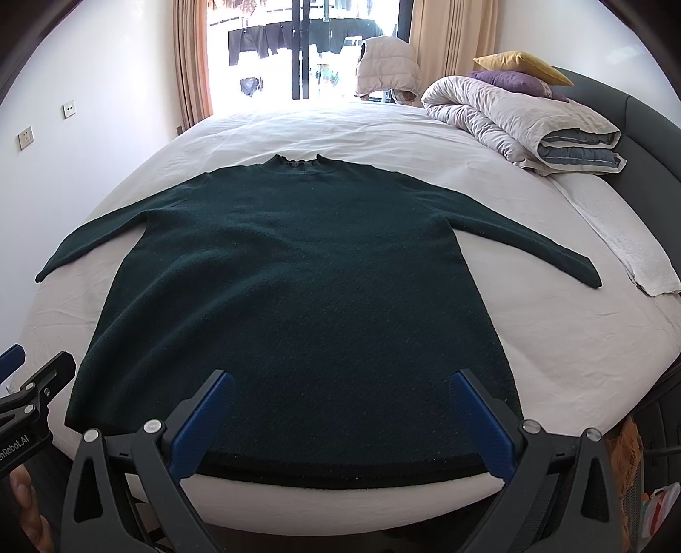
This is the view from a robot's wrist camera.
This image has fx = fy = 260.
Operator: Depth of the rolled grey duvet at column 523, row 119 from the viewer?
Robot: 589 millimeters
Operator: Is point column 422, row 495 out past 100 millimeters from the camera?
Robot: Yep
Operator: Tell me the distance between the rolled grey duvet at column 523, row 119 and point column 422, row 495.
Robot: 1063 millimeters
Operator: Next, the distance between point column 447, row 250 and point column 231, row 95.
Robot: 3728 millimeters
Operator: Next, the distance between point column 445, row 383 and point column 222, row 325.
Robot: 210 millimeters
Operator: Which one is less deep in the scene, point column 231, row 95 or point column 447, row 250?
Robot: Point column 447, row 250
